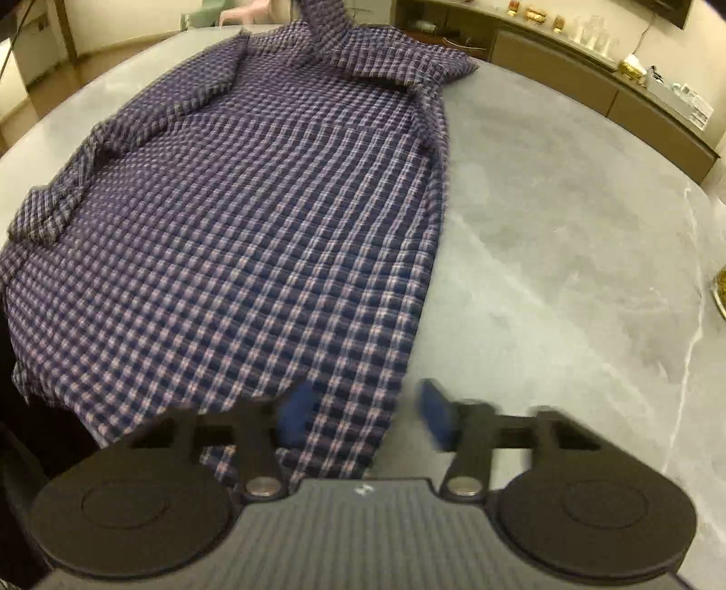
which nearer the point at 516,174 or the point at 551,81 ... point at 516,174
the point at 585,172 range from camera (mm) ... 237
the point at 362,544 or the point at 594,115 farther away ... point at 594,115
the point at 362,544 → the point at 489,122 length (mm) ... 313
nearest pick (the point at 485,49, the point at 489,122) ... point at 489,122
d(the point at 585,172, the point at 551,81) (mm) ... 1586
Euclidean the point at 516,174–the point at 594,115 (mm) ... 264
